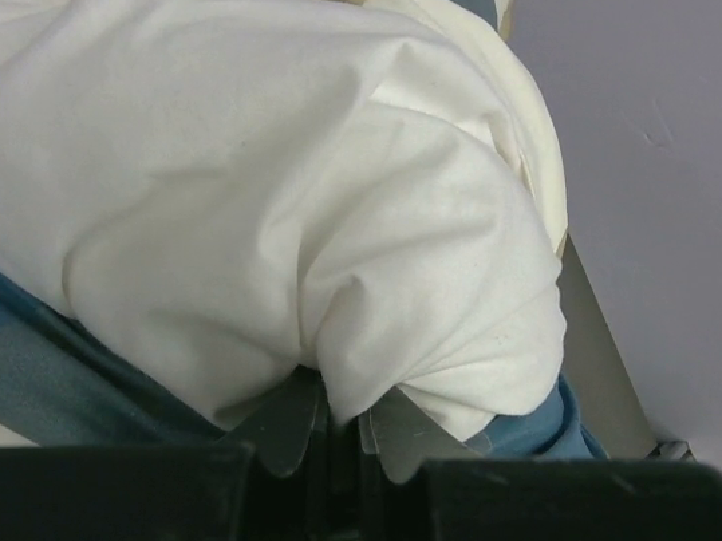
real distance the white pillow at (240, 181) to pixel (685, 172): 68.6 cm
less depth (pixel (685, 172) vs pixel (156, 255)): pixel (156, 255)
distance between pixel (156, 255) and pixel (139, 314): 1.5 cm
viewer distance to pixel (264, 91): 11.3 cm
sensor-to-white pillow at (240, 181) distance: 11.3 cm
